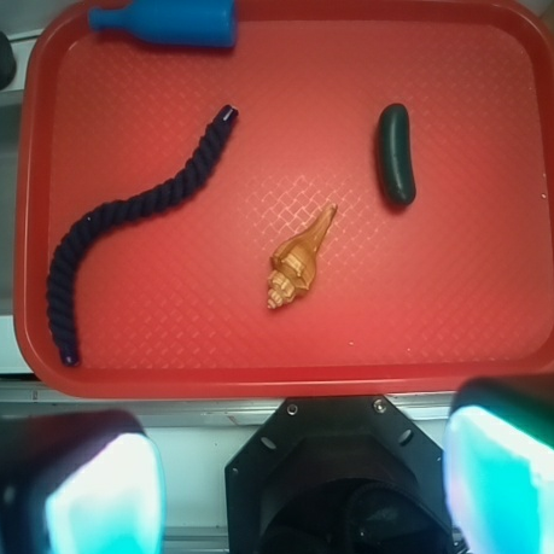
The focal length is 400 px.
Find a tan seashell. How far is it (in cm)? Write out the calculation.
Location: (298, 260)
Endpoints: (277, 248), (316, 261)
Span in the image = sqrt((316 - 277)^2 + (261 - 248)^2) = 41 px
Real span ≈ 2.7 cm
Distance from the camera = focal length * real span / span in the image = 400 * 2.7 / 41 = 26.3 cm
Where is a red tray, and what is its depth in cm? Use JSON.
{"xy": [301, 350], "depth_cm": 28.1}
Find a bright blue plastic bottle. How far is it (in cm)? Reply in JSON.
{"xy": [168, 23], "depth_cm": 27.0}
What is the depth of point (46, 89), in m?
0.281
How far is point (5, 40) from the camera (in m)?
0.279
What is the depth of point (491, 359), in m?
0.284
